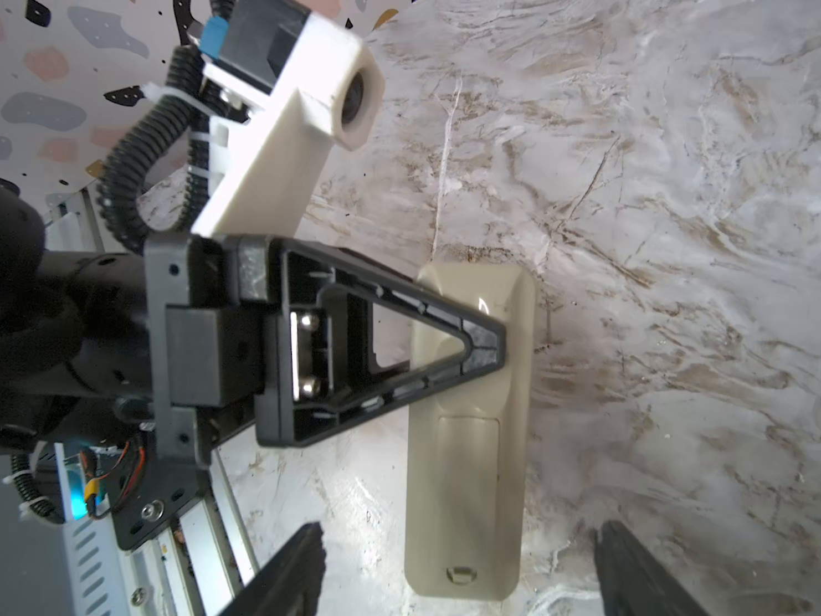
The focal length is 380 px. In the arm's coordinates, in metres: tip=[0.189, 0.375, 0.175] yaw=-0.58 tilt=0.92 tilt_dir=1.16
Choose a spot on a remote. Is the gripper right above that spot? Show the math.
Remote: at (467, 489)
Going straight down, the gripper lands at: (488, 531)
Error right in the picture ≈ -0.006 m
Error up in the picture ≈ 0.015 m
Picture right, in the arm's axes = (cos(yaw), sin(yaw)) = (cos(-0.58), sin(-0.58)) = (0.836, -0.548)
Picture up, in the arm's axes = (-sin(yaw), cos(yaw)) = (0.548, 0.836)
Move = error right × picture right + error up × picture up = -0.006 × (0.836, -0.548) + 0.015 × (0.548, 0.836) = (0.003, 0.016) m
New position = tip + move = (0.189, 0.375) + (0.003, 0.016) = (0.192, 0.391) m
Distance to move = √(0.003² + 0.016²) = 0.016 m
Lined up (within 0.02 m)? 0.016 < 0.02, so yes
